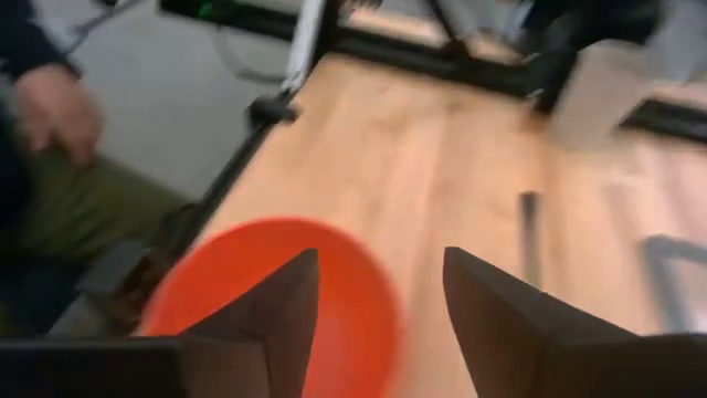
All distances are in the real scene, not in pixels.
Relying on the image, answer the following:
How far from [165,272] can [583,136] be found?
1.554ft

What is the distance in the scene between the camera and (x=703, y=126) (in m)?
0.488

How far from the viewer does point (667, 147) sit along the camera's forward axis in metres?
0.476

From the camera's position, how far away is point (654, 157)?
459 millimetres

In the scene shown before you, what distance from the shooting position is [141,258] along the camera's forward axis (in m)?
0.245

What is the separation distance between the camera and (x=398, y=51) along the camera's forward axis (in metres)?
0.530

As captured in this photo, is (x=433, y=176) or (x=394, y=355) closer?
(x=394, y=355)

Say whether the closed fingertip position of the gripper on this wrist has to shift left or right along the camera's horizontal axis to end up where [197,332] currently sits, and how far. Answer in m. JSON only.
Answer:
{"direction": "left", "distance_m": 0.036}

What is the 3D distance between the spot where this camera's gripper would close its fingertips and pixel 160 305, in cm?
16.0

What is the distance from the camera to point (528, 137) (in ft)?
1.504

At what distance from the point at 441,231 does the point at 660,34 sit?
323mm

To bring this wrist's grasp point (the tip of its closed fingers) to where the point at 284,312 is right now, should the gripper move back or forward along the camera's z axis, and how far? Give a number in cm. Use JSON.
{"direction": "back", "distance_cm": 4.3}

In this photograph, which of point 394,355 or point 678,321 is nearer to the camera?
point 394,355

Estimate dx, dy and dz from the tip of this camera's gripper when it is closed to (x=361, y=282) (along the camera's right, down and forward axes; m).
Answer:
(-0.003, 0.037, 0.138)

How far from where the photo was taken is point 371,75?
509 millimetres

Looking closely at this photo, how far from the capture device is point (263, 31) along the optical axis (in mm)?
542

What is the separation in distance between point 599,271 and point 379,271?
24.3 centimetres

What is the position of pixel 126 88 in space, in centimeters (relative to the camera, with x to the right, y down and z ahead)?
(-99.9, -50.0, 158.4)

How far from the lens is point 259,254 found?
256 mm

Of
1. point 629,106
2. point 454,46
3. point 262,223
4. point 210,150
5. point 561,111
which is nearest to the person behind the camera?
point 262,223

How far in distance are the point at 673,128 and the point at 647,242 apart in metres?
0.228

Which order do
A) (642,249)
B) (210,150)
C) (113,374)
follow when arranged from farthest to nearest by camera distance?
(210,150) → (642,249) → (113,374)

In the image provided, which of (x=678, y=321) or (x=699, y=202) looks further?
(x=699, y=202)

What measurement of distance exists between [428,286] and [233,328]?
269mm

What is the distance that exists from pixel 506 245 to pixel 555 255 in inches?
1.89

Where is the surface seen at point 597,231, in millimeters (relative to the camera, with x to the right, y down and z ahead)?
(256, 32, 369)

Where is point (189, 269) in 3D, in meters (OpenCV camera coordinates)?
(-0.101, 0.043, 0.224)
